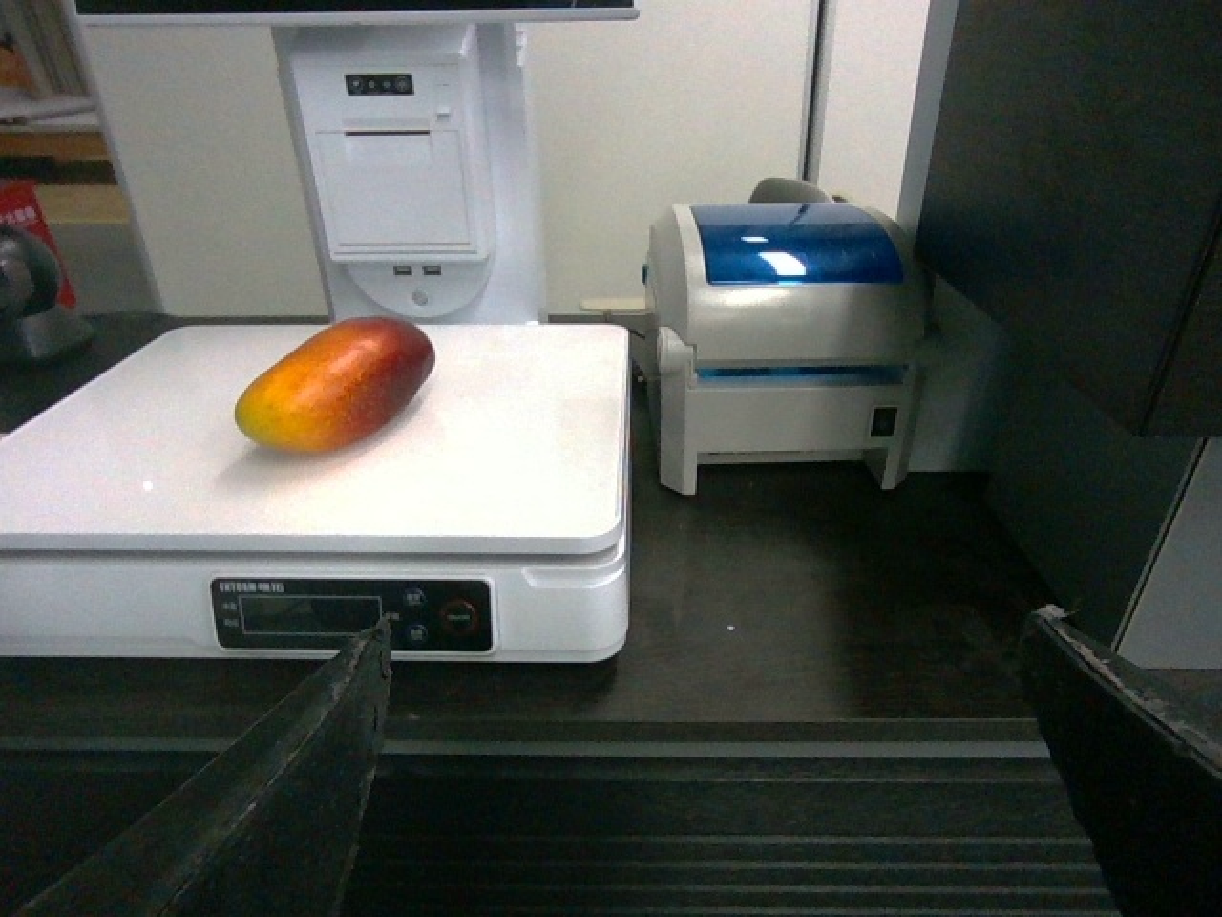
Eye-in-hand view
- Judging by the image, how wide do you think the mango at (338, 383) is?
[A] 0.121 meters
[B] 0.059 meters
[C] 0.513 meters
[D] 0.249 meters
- [B]
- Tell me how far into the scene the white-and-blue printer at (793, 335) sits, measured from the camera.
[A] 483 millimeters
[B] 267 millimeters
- [A]
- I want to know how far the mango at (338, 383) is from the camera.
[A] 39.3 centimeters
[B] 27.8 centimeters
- [A]
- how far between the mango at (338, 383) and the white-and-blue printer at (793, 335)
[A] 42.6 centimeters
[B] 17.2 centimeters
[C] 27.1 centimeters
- [C]
